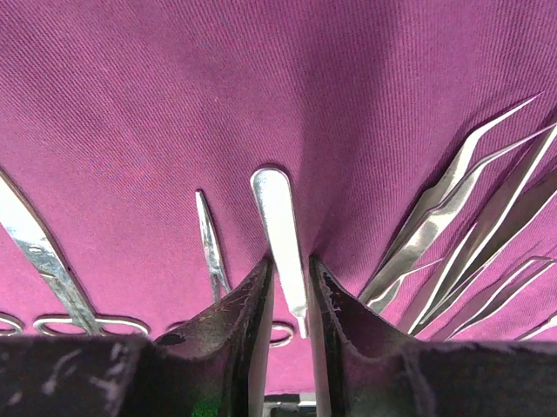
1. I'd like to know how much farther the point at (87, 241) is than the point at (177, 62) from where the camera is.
about 52 millimeters
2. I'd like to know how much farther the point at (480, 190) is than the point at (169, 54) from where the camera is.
about 32 millimeters
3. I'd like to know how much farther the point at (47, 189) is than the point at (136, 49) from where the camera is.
about 33 millimeters
